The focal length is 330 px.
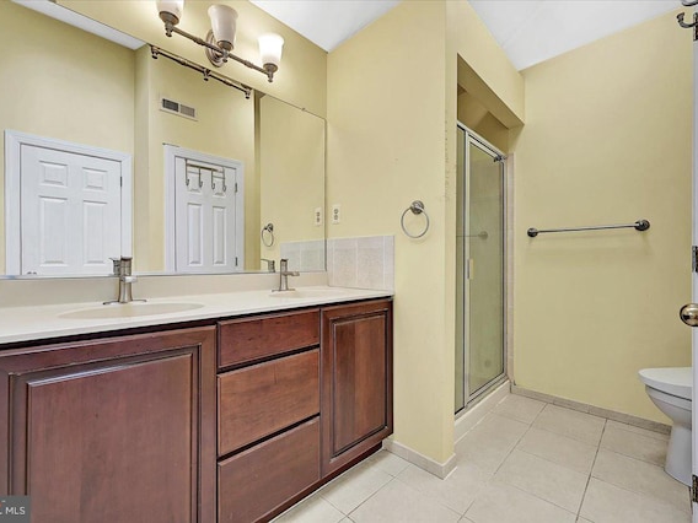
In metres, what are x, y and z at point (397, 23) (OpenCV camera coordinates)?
(0.25, -1.25, 1.72)

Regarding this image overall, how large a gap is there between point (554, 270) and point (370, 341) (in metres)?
1.58

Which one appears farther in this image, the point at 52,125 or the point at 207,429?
the point at 52,125

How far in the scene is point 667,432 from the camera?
1.93 m

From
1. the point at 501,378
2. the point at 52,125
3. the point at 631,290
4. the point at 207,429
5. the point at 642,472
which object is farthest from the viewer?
the point at 501,378

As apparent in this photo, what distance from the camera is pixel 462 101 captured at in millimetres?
2520

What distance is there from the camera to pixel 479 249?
227 cm

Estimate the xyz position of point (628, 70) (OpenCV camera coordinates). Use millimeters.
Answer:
(1722, -1180, 2066)

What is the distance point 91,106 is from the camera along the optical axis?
1276 millimetres

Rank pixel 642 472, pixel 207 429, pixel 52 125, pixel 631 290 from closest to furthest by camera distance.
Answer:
pixel 207 429 → pixel 52 125 → pixel 642 472 → pixel 631 290

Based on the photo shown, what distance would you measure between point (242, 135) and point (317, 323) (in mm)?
1144

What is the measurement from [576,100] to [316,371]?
96.8 inches

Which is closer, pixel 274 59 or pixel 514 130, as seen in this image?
pixel 274 59

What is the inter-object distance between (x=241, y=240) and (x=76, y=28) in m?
1.07

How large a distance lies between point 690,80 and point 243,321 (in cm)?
266

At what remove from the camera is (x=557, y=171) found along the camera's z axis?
7.68 feet

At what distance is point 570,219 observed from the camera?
7.49 ft

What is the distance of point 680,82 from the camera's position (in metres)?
1.90

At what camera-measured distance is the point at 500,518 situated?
1.30 metres

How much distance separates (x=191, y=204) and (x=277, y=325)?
0.82 m

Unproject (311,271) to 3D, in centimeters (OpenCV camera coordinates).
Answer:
(-24, 7, 207)

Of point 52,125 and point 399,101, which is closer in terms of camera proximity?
point 52,125

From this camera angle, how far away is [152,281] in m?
1.42
